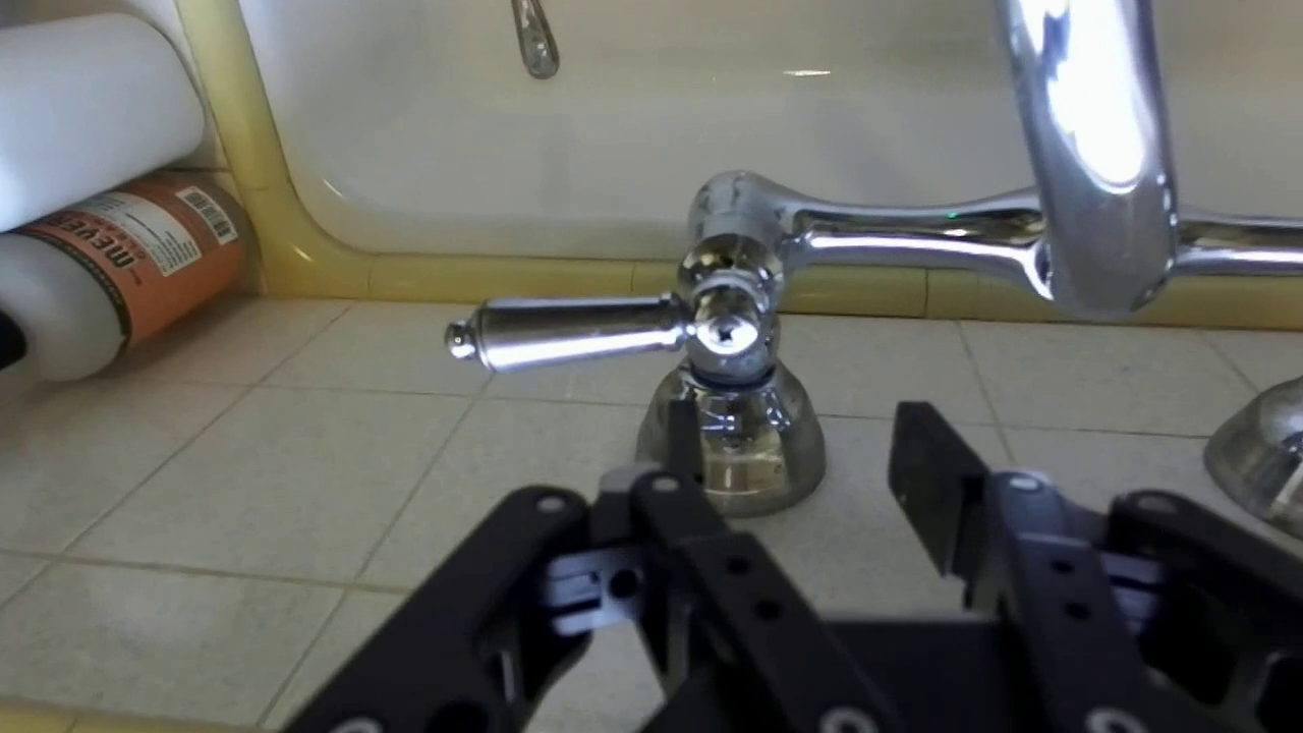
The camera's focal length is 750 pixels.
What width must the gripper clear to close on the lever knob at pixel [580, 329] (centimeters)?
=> 1.6 centimeters
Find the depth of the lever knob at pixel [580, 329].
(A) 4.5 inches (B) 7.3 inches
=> (B)
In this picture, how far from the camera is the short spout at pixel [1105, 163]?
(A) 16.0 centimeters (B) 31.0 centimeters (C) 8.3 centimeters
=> (A)
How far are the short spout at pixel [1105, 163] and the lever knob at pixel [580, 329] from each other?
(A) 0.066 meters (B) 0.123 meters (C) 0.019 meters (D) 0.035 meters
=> (B)
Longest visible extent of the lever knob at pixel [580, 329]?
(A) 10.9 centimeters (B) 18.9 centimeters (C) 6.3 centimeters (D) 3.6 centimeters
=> (C)
